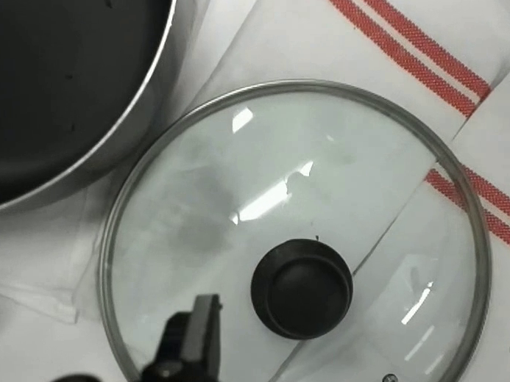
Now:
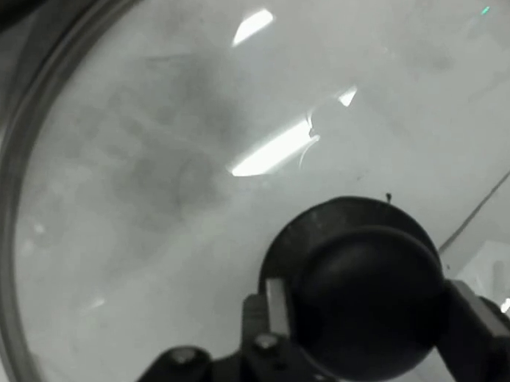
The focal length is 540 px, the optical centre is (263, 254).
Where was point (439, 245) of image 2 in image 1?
[356, 263]
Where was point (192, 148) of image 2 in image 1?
[210, 218]
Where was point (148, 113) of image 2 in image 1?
[184, 201]
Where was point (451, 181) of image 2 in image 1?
[361, 225]
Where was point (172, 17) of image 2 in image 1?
[193, 148]
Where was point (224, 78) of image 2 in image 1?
[225, 178]
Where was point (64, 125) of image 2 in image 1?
[138, 212]
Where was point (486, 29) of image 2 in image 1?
[372, 137]
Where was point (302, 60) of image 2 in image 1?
[268, 164]
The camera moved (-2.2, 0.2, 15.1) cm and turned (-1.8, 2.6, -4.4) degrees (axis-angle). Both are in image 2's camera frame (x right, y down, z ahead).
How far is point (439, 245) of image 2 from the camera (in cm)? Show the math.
In image 1: (356, 263)
Lens distortion: small
With the camera's turn undone = (356, 263) rotated by (1.8, -2.6, 4.4) degrees = (331, 252)
Parallax in x = 331 - 439 = -108 px
Pixels from centre = 331 - 263 = 68 px
Depth = (focal length * move right - pixels from centre * move ahead) / parallax = (540 * (-2.2) - 68 * 15.1) / (-108) = (-1188 - 1026.8) / (-108) = -2214.8 / (-108) = 20.5 cm
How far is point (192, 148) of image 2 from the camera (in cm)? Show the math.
In image 1: (210, 218)
Lens distortion: small
With the camera's turn undone = (210, 218) rotated by (1.8, -2.6, 4.4) degrees = (189, 196)
Parallax in y = 196 - 148 = 48 px
Pixels from centre = 196 - 254 = -58 px
Depth = (focal length * move down - pixels from centre * move ahead) / parallax = (540 * 0.2 - (-58) * 15.1) / 48 = (108 - (-875.8)) / 48 = 983.8 / 48 = 20.5 cm
